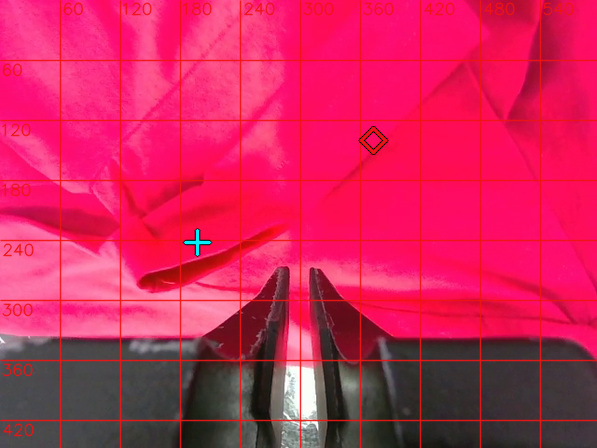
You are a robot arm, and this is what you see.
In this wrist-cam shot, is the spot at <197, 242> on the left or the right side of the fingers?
left
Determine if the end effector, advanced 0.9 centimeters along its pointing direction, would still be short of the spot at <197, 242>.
yes
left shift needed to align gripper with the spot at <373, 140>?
no
